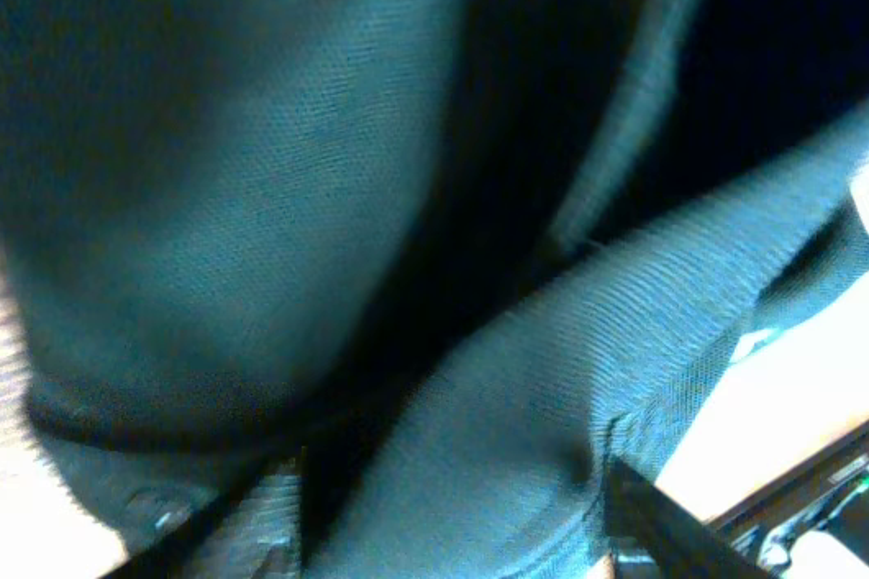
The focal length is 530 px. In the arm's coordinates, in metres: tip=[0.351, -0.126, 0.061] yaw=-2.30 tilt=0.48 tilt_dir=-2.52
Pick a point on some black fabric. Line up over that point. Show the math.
Black fabric: at (410, 225)
Spot straight below the gripper: (354, 315)
Error right in the image: about 0.018 m
Error up in the image: about 0.020 m
Image right, in the arm's axes = (cos(yaw), sin(yaw)) = (cos(-2.30), sin(-2.30)) = (-0.666, -0.746)
Image up, in the arm's axes = (-sin(yaw), cos(yaw)) = (0.746, -0.666)
Move = error right * image right + error up * image up = 0.018 * (-0.666, -0.746) + 0.020 * (0.746, -0.666) = (0.003, -0.027) m
Target = tip + move = (0.351, -0.126) + (0.003, -0.027) = (0.354, -0.153) m
Length of the move = sqrt(0.003^2 + (-0.027)^2) = 0.027 m
Already lined up (within 0.02 m)? 0.027 >= 0.02, so no
